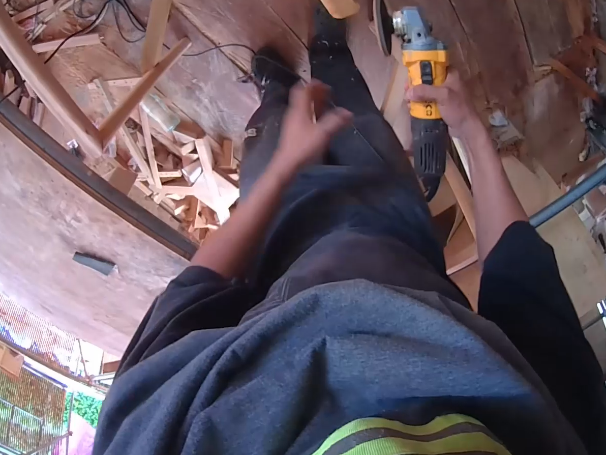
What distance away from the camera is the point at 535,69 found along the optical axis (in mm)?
1120

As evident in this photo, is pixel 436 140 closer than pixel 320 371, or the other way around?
pixel 320 371

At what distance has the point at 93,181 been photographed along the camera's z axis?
536mm

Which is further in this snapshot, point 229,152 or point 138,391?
point 229,152

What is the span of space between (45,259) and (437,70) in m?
1.077

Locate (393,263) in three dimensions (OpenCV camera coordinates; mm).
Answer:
(94, 38, 316)

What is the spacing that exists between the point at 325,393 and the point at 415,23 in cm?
43.0

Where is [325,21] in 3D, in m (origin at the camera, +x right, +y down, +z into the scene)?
(0.089, -0.714, 0.919)

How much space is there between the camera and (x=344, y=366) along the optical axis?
0.156 metres

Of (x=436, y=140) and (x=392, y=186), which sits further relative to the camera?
(x=392, y=186)

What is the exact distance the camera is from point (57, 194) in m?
0.518

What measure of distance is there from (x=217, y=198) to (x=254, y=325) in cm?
128.1

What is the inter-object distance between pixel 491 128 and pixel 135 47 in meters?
1.675

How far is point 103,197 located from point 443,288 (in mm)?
623

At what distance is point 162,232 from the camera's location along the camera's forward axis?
0.672 metres

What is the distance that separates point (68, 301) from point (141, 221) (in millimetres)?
657

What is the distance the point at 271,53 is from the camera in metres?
1.011

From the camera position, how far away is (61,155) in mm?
483

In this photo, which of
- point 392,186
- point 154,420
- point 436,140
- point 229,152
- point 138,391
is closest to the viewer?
point 154,420

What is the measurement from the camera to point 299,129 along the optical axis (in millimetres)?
432

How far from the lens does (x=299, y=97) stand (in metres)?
0.442

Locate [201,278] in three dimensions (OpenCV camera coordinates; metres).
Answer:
(-0.130, 0.067, 0.385)

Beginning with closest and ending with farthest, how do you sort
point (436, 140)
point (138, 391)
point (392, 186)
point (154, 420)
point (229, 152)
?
point (154, 420)
point (138, 391)
point (436, 140)
point (392, 186)
point (229, 152)
